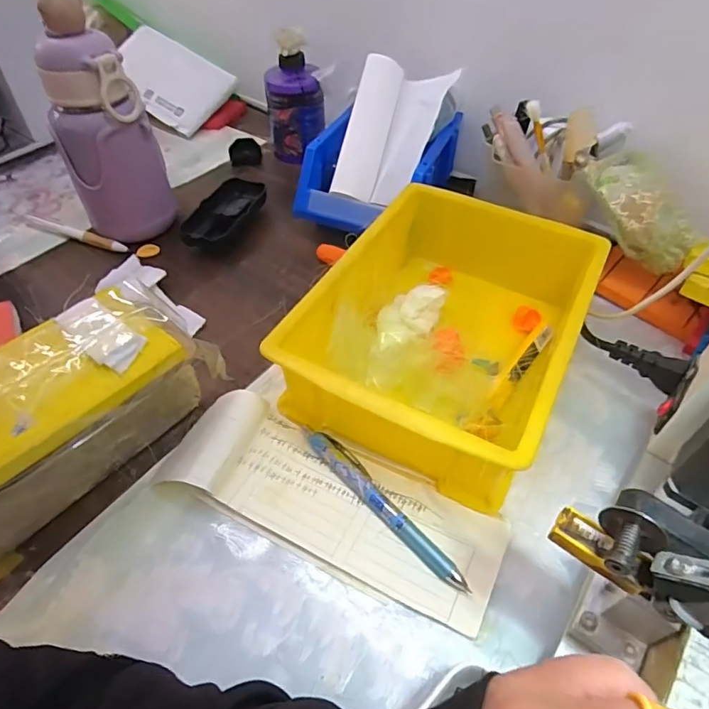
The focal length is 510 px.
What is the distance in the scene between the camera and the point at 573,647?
0.855ft

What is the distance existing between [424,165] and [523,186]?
0.298ft

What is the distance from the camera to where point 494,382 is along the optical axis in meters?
0.37

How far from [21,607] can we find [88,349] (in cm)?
15.1

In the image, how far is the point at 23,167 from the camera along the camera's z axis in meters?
0.61

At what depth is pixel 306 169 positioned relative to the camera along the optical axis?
0.50 metres

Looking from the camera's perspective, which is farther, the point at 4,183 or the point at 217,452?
the point at 4,183

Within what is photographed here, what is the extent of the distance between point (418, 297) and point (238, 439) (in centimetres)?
18.4

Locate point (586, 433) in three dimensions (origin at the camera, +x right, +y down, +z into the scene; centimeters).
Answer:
(17.0, 5.8, 37.4)

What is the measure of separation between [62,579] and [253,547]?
11.2 centimetres

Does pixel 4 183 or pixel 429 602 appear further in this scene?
pixel 4 183

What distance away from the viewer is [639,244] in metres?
0.42

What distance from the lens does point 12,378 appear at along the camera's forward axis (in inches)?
10.91

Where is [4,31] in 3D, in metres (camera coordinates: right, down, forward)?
(-0.371, -0.342, 0.540)

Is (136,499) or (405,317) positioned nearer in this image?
(136,499)

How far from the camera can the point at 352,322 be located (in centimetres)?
38.0

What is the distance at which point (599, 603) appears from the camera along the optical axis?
266mm

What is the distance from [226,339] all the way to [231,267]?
0.10 meters

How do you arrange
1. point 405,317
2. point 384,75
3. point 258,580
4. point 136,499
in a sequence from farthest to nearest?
point 384,75 > point 405,317 > point 136,499 > point 258,580

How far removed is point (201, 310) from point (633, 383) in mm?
364

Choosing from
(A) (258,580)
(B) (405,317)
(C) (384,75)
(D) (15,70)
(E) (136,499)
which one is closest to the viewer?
(A) (258,580)

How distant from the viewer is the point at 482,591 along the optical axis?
29.3cm

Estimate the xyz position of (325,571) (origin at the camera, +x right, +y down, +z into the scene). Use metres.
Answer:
(-0.018, 0.130, 0.302)
